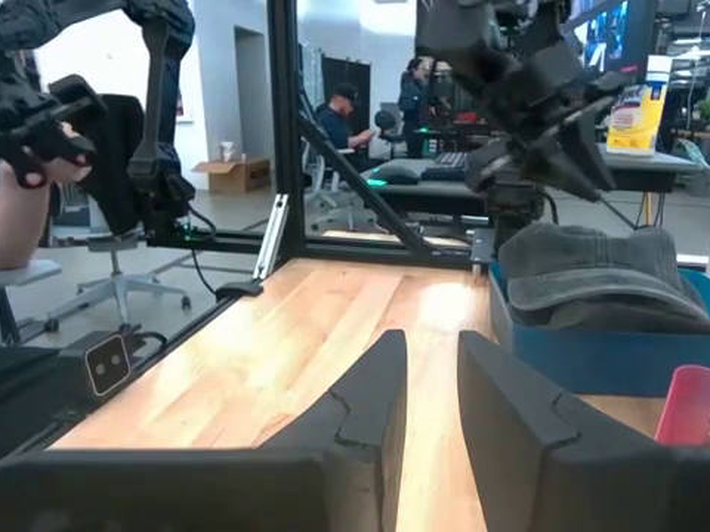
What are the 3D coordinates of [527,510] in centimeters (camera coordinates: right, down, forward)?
(2.4, 3.4, 6.5)

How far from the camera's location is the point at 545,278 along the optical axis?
436mm

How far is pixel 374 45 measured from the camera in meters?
4.588

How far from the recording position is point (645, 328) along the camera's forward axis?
1.314 feet

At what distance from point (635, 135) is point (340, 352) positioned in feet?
2.962

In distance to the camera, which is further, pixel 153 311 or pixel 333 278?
pixel 153 311

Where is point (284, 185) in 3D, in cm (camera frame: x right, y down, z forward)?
(-11.4, -13.2, 79.8)

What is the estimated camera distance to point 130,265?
3.031m

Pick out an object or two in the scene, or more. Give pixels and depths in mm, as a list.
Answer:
- blue bin [661, 348]: 396 mm
- yellow container [632, 114]: 1021 mm

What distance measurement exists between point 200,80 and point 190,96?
0.192 meters

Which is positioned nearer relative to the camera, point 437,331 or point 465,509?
point 465,509

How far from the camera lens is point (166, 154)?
81.1 cm

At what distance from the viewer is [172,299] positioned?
2.776m

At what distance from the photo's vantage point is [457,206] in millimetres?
1063

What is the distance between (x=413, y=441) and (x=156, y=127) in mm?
639

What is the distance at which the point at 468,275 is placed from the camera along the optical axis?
73.3cm

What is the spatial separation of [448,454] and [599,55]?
98.4 cm

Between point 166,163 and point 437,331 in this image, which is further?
point 166,163
